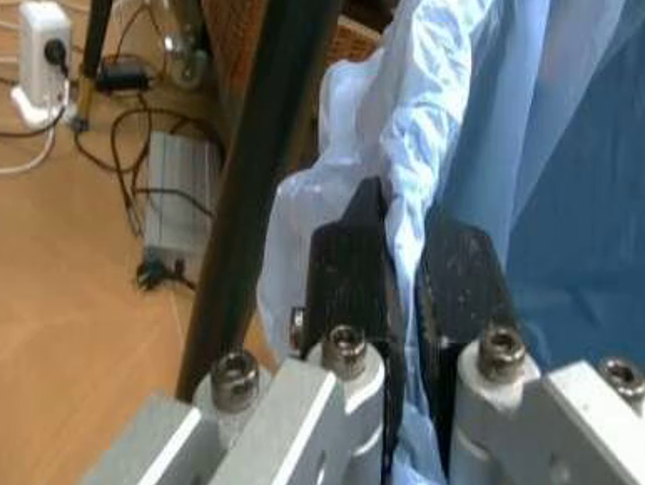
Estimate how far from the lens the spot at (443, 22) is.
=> ~10.7 centimetres.
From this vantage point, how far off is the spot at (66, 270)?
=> ~88.0 centimetres.
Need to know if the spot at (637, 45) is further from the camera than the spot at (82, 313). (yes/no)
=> No.
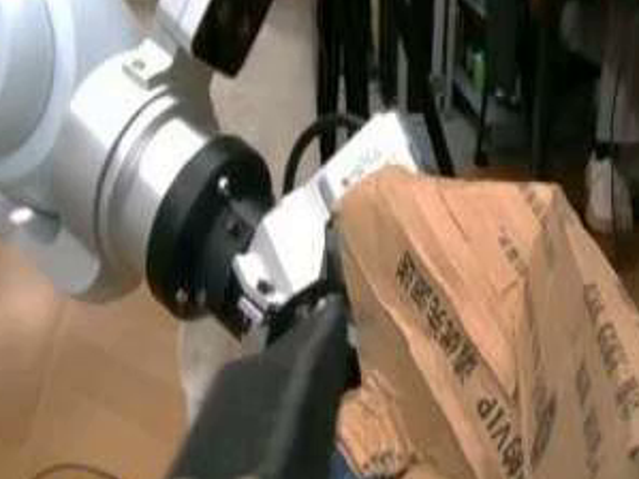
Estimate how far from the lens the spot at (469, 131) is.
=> ~288.7 centimetres.
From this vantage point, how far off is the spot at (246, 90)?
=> ~79.7 centimetres.
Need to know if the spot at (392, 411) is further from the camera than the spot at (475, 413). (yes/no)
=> Yes.
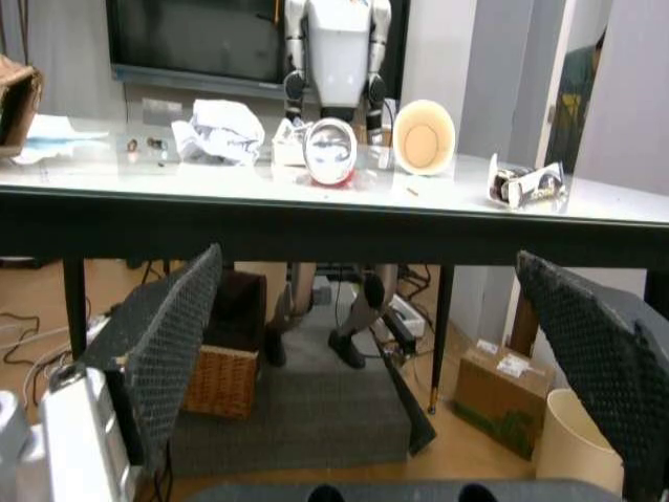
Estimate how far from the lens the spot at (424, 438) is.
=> ~117.5 centimetres.
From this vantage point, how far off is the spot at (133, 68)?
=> ~218.7 centimetres.
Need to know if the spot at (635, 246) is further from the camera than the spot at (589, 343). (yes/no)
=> Yes.
